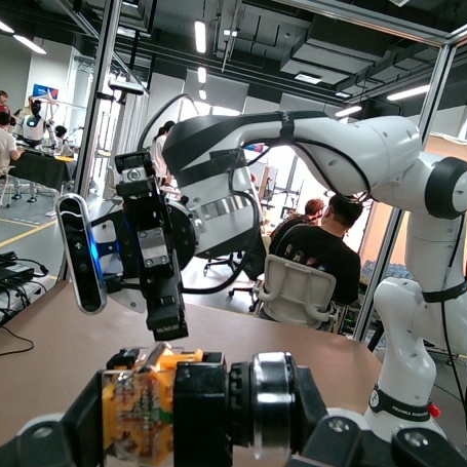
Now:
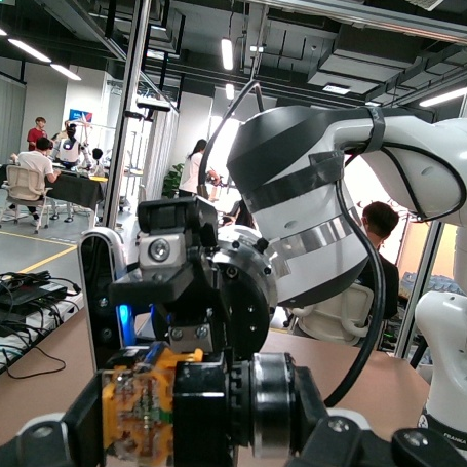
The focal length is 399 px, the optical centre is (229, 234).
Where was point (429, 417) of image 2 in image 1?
[380, 392]
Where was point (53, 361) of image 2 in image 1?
[22, 341]
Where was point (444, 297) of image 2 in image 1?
[399, 282]
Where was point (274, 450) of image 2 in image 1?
on the gripper
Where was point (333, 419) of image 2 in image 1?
on the gripper
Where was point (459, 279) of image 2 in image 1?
[409, 264]
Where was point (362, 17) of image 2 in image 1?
[334, 12]
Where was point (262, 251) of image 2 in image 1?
moved
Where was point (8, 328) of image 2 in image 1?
out of view
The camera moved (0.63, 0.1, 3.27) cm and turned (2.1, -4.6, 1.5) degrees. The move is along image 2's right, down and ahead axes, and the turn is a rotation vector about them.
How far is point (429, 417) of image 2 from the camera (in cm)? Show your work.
Match in image 1: (380, 392)
Lens distortion: small
With the camera's turn undone = (380, 392) rotated by (-2.1, 4.6, -1.5) degrees = (425, 410)
Disparity in y = 410 − 417 = -7 px, too small to triangulate
Depth by eye ≈ 82.6 cm
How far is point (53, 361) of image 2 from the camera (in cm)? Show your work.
Match in image 1: (22, 341)
Lens distortion: small
With the camera's turn undone = (22, 341) rotated by (-2.1, 4.6, -1.5) degrees = (62, 357)
Disparity in x = 62 − 53 = 9 px, too small to triangulate
Depth by eye ≈ 101.8 cm
